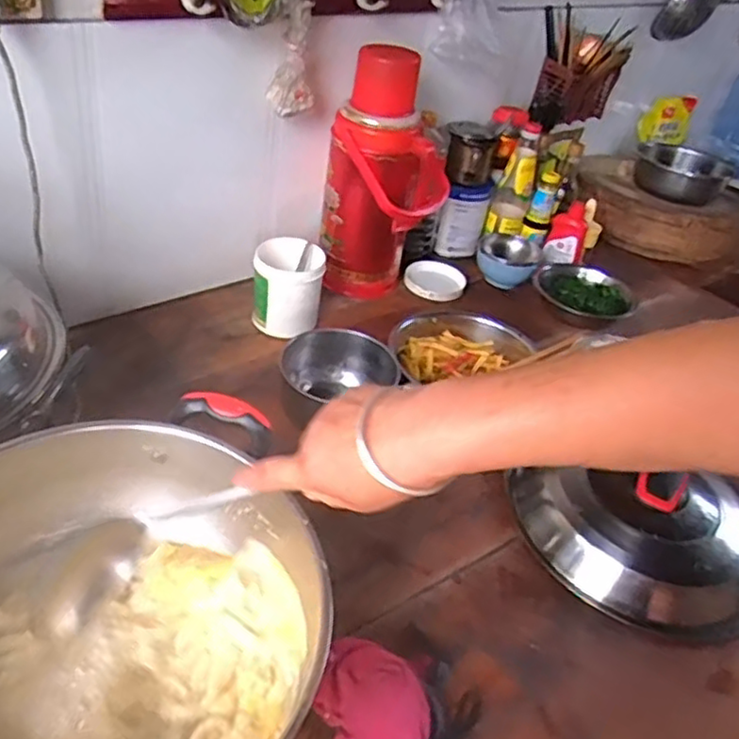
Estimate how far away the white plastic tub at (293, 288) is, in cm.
112.1
